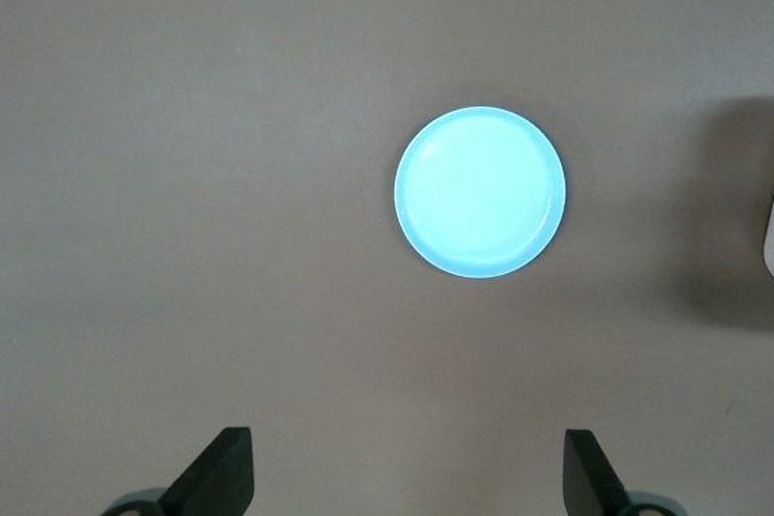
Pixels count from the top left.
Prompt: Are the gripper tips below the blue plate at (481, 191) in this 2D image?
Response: Yes

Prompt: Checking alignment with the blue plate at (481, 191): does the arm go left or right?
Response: Right

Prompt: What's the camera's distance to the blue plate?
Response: 0.588 metres

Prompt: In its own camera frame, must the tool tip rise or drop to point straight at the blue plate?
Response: Up

